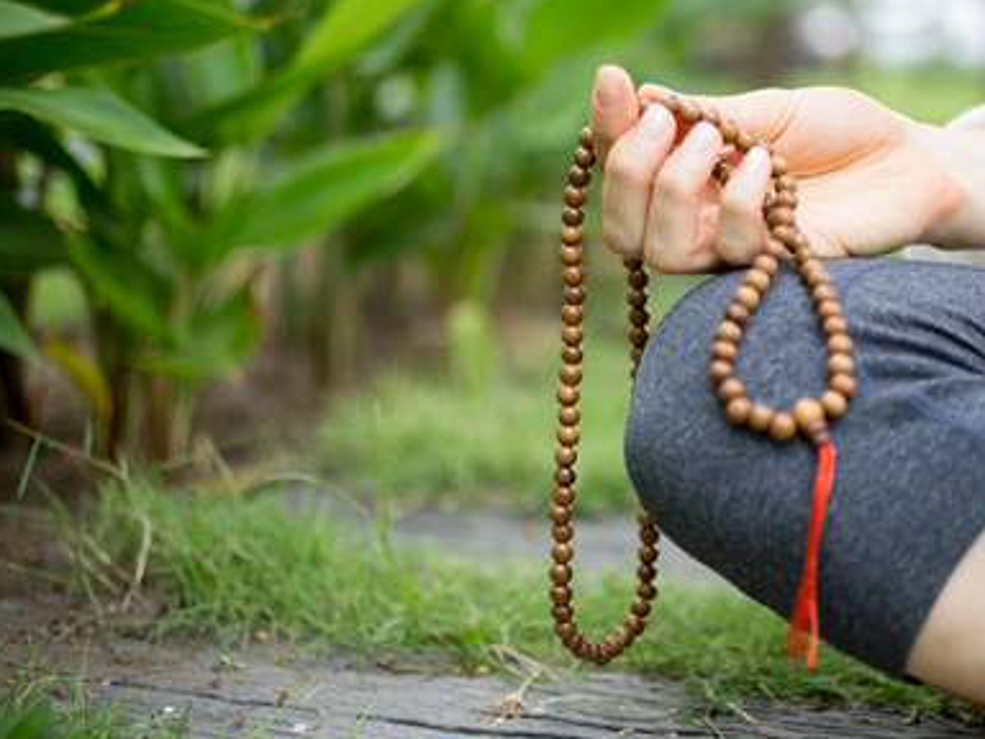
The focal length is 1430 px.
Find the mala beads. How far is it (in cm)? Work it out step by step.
Location: (719, 373)
Edge pixels: (632, 645), (734, 127)
Span in pixels = √((734 - 632)² + (645 - 127)²) = 528 px
Real span ≈ 16.9 cm
Distance = focal length · real span / span in pixels = 1430 · 16.9 / 528 = 45.8 cm
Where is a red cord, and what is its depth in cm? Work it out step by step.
Location: (811, 563)
Edge pixels: (796, 660), (827, 445)
Span in pixels = √((827 - 796)² + (660 - 445)²) = 217 px
Real span ≈ 6.6 cm
Distance = focal length · real span / span in pixels = 1430 · 6.6 / 217 = 43.5 cm
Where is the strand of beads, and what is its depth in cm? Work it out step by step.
Location: (570, 432)
Edge pixels: (586, 129), (596, 663)
Span in pixels = √((596 - 586)² + (663 - 129)²) = 534 px
Real span ≈ 19.6 cm
Distance = focal length · real span / span in pixels = 1430 · 19.6 / 534 = 52.5 cm
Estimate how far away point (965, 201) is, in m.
0.562
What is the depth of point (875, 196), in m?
0.538
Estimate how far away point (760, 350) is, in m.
0.460
